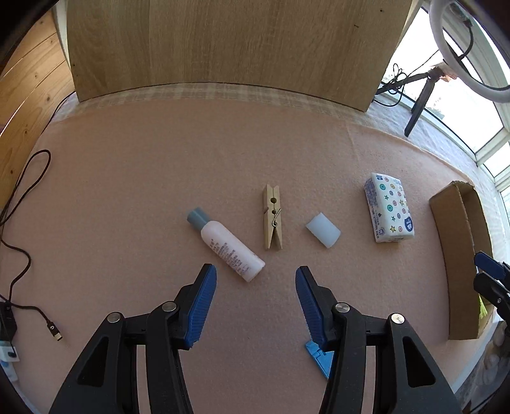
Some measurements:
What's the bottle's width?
1.9 centimetres
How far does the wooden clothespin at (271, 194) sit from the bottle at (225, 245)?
6.2 centimetres
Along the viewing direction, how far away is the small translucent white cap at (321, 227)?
16.9 centimetres
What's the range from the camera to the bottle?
14.3 centimetres
